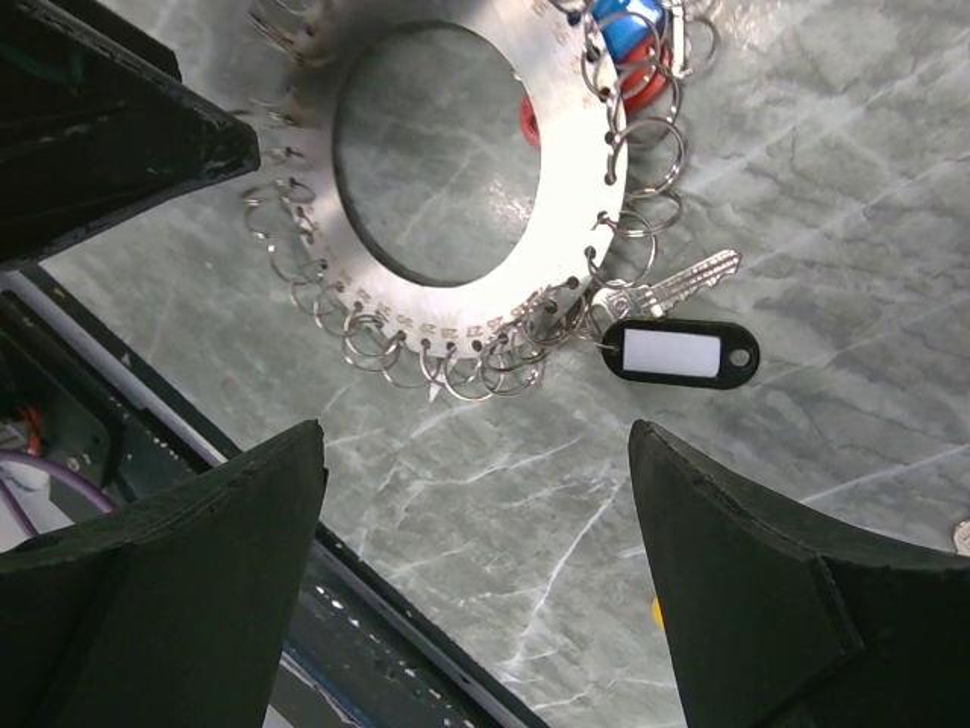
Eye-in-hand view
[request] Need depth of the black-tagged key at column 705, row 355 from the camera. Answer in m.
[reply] approximately 0.19 meters
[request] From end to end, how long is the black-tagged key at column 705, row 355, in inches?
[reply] approximately 2 inches
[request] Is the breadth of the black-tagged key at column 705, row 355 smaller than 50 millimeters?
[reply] yes
